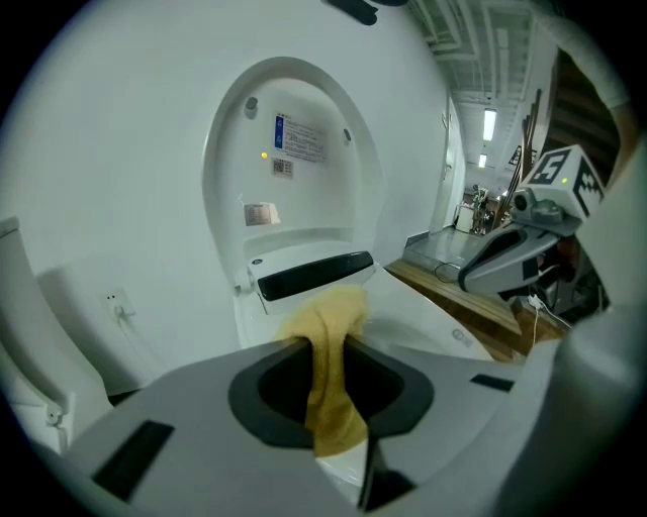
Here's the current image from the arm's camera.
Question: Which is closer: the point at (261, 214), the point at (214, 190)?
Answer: point at (214, 190)

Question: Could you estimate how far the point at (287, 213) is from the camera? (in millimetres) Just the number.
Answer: 299

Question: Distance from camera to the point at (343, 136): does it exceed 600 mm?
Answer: no

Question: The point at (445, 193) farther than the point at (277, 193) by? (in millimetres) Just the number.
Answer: 1476

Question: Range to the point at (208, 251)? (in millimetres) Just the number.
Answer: 328

